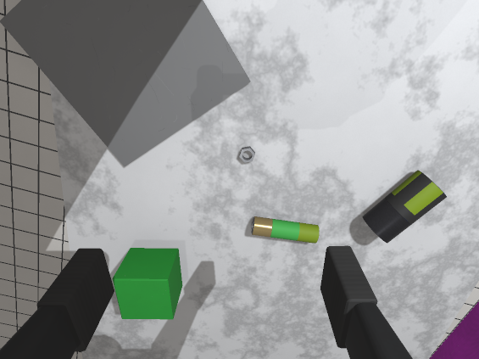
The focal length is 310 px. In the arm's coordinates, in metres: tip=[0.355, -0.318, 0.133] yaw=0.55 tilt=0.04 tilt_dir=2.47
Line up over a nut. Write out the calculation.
Nut: pixel (247, 159)
Going straight down, the gripper lands at: (232, 156)
Gap right in the image ≈ 0.010 m
Gap up in the image ≈ -0.001 m
Image right, in the arm's axes = (cos(yaw), sin(yaw)) = (cos(0.55), sin(0.55)) = (0.853, 0.523)
Image up, in the arm's axes = (-sin(yaw), cos(yaw)) = (-0.523, 0.853)
Move = gap right * image right + gap up * image up = 0.010 * (0.853, 0.523) + (-0.001) * (-0.523, 0.853) = (0.009, 0.004) m
Target = tip + move = (0.355, -0.318) + (0.009, 0.004) = (0.364, -0.314) m
Distance to move = sqrt(0.009^2 + 0.004^2) = 0.010 m
Lined up before moving (within 0.02 m)? 0.010 < 0.02, so yes
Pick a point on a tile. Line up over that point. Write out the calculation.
Tile: pixel (130, 64)
Going straight down, the gripper lands at: (232, 156)
Gap right in the image ≈ -0.060 m
Gap up in the image ≈ 0.060 m
Image right, in the arm's axes = (cos(yaw), sin(yaw)) = (cos(0.55), sin(0.55)) = (0.853, 0.523)
Image up, in the arm's axes = (-sin(yaw), cos(yaw)) = (-0.523, 0.853)
Move = gap right * image right + gap up * image up = -0.060 * (0.853, 0.523) + 0.060 * (-0.523, 0.853) = (-0.083, 0.020) m
Target = tip + move = (0.355, -0.318) + (-0.083, 0.020) = (0.272, -0.298) m
Distance to move = sqrt((-0.083)^2 + 0.020^2) = 0.085 m
Lined up before moving (within 0.02 m)? 0.085 >= 0.02, so no
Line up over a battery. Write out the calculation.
Battery: pixel (285, 229)
Going straight down, the gripper lands at: (232, 156)
Gap right in the image ≈ 0.038 m
Gap up in the image ≈ -0.053 m
Image right, in the arm's axes = (cos(yaw), sin(yaw)) = (cos(0.55), sin(0.55)) = (0.853, 0.523)
Image up, in the arm's axes = (-sin(yaw), cos(yaw)) = (-0.523, 0.853)
Move = gap right * image right + gap up * image up = 0.038 * (0.853, 0.523) + (-0.053) * (-0.523, 0.853) = (0.060, -0.025) m
Target = tip + move = (0.355, -0.318) + (0.060, -0.025) = (0.415, -0.343) m
Distance to move = sqrt(0.060^2 + (-0.025)^2) = 0.065 m
Lined up before moving (within 0.02 m)? 0.065 >= 0.02, so no
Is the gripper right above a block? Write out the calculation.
Block: pixel (148, 283)
Going straight down, the gripper lands at: (232, 156)
Gap right in the image ≈ -0.060 m
Gap up in the image ≈ -0.081 m
Image right, in the arm's axes = (cos(yaw), sin(yaw)) = (cos(0.55), sin(0.55)) = (0.853, 0.523)
Image up, in the arm's axes = (-sin(yaw), cos(yaw)) = (-0.523, 0.853)
Move = gap right * image right + gap up * image up = -0.060 * (0.853, 0.523) + (-0.081) * (-0.523, 0.853) = (-0.009, -0.100) m
Target = tip + move = (0.355, -0.318) + (-0.009, -0.100) = (0.346, -0.418) m
Distance to move = sqrt((-0.009)^2 + (-0.100)^2) = 0.100 m
Lined up (within 0.02 m)? 0.100 >= 0.02, so no
